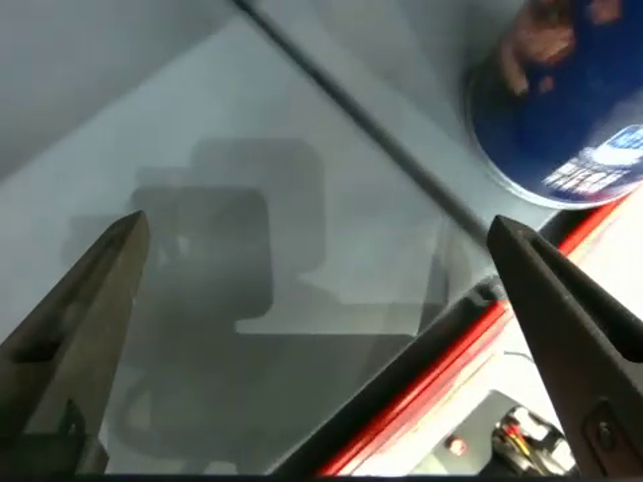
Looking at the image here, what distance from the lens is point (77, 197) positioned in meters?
0.142

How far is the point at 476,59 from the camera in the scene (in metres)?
0.166

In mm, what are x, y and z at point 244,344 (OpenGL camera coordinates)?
(-23, -32, -132)

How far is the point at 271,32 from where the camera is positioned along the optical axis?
0.166 m

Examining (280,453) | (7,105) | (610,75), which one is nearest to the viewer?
(610,75)

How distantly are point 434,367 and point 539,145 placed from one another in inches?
2.79

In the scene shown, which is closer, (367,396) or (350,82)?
(367,396)

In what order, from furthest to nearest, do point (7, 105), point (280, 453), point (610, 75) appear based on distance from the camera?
1. point (7, 105)
2. point (280, 453)
3. point (610, 75)

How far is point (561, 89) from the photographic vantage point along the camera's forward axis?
111mm

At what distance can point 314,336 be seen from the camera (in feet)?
0.439

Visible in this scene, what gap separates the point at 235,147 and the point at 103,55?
6.3 cm

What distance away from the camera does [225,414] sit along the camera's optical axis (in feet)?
0.412

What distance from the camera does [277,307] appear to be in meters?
0.136

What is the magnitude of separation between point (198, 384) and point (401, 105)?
0.377ft

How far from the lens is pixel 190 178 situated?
0.481 feet

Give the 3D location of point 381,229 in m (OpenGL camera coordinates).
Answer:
(0.019, 0.003, -0.145)

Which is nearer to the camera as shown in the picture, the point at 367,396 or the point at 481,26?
the point at 367,396

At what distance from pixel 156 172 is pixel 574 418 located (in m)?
0.134

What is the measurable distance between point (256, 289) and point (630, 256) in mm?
133

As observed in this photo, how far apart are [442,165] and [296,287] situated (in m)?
0.065

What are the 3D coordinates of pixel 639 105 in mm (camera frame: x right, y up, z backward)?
(69, 29, -102)

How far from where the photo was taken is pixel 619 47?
0.096m

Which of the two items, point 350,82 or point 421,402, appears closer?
point 421,402
